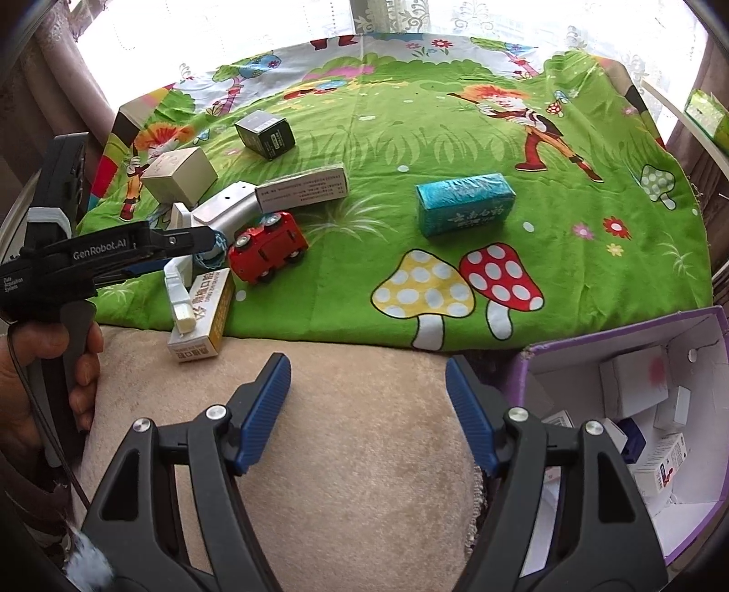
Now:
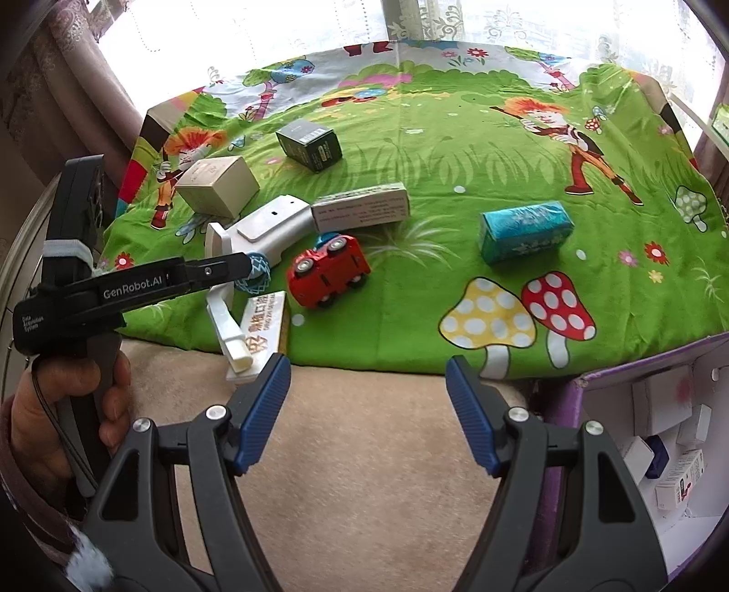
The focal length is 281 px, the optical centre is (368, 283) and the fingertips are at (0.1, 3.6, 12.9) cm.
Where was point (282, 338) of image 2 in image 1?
[221, 309]
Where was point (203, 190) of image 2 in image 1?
[165, 180]
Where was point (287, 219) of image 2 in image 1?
[237, 202]
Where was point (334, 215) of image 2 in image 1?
[276, 195]
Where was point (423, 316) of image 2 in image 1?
[356, 288]
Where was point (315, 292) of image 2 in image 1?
[255, 267]
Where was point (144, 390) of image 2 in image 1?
[104, 365]
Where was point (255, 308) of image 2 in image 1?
[201, 283]
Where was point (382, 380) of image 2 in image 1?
[315, 349]
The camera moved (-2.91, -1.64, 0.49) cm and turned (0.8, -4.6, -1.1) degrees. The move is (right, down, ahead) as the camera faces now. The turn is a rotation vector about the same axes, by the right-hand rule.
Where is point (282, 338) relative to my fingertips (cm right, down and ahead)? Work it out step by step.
Same point in image 1: (221, 309)
Lens distortion: too large to triangulate
Depth: about 16.3 cm
Right of the camera: about -5.3 cm
Down from the camera: about 3.4 cm
Offset = (right, down, depth) - fingertips = (-5.3, 3.4, 16.3) - (0.1, 3.6, 12.9) = (-5.4, -0.2, 3.4) cm
If I closed now, would that point be between the fingertips? no
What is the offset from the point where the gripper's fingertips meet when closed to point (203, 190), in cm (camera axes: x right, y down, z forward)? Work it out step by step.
Same point in image 1: (165, 180)
Lens distortion: too large to triangulate
Depth: about 24.8 cm
Right of the camera: about -17.4 cm
Down from the camera: about -9.8 cm
Offset = (right, down, depth) - fingertips = (-17.4, -9.8, 24.8) - (0.1, 3.6, 12.9) = (-17.5, -13.4, 11.9) cm
If I closed now, would that point be between the fingertips? no
